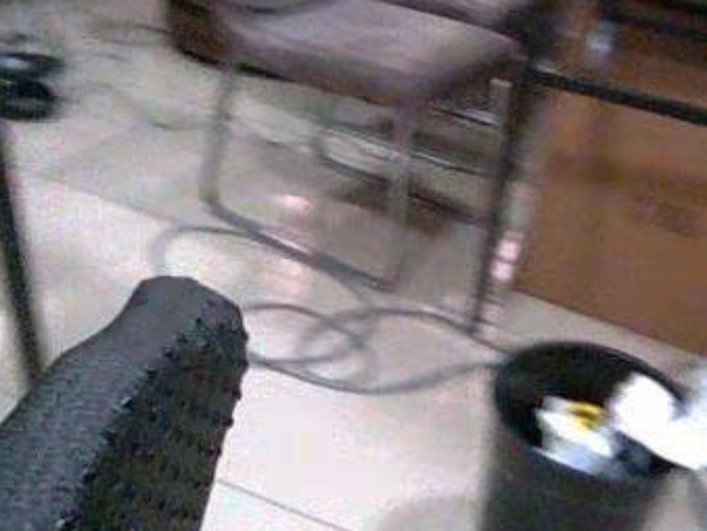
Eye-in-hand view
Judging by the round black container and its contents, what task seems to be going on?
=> Throwing away rubbish
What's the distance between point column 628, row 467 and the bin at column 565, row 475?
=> 0.096 meters
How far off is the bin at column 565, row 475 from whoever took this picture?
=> 0.859 meters
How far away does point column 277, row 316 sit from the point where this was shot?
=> 1.470 meters
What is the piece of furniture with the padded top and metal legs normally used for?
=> It is normally used for sitting on.
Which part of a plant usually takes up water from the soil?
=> The roots usually take up water from the soil.
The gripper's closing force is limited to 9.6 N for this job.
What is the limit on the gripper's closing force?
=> The closing force is limited to 9.6 N.
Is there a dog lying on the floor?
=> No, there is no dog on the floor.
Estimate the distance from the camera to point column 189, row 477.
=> 0.089 meters
